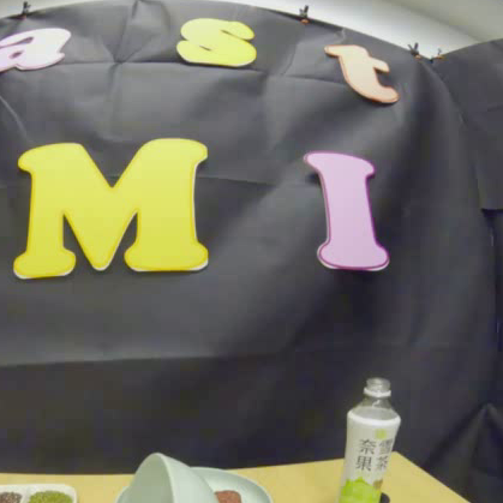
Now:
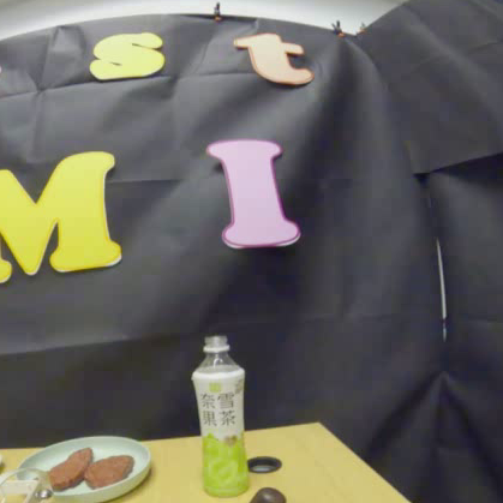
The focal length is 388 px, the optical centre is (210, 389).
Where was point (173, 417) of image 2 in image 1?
[249, 441]
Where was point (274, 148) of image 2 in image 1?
[368, 167]
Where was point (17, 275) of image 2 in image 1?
[82, 269]
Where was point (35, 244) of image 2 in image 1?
[108, 235]
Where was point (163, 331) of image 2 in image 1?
[248, 351]
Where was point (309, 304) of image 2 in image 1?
[387, 331]
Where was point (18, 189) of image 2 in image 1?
[91, 168]
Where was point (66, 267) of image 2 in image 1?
[143, 266]
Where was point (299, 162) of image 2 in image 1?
[389, 185]
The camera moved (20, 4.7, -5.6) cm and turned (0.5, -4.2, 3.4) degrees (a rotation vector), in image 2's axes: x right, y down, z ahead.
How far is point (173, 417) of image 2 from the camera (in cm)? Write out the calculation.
Match in image 1: (249, 441)
Lens distortion: too large to triangulate
Depth by eye ≈ 75.3 cm
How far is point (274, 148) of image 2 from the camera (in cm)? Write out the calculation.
Match in image 1: (368, 167)
Lens distortion: too large to triangulate
Depth by eye ≈ 66.4 cm
